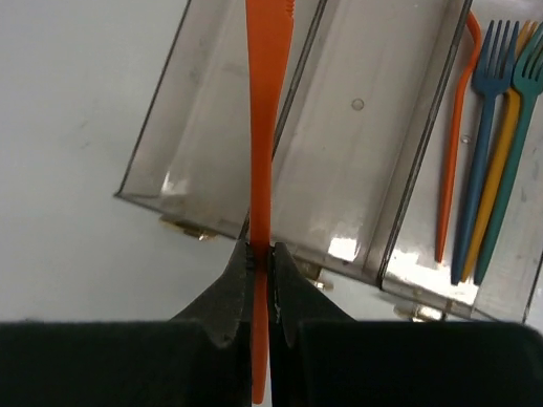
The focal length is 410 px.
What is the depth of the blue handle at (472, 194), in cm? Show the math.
Real size ≈ 12.7 cm
Opposite edges: (454, 284), (493, 97)
Apparent size = √((493 − 454)² + (284 − 97)²) = 191 px
Distance = focal length × real size ÷ apparent size = 410 × 12.7 ÷ 191 = 27.3 cm
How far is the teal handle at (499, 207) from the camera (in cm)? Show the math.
Real size ≈ 12.9 cm
Opposite edges: (478, 285), (530, 96)
Apparent size = √((530 − 478)² + (285 − 96)²) = 196 px
Distance = focal length × real size ÷ apparent size = 410 × 12.9 ÷ 196 = 27.0 cm
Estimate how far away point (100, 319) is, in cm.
29.8
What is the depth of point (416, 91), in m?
0.287
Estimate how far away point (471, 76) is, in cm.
28.5
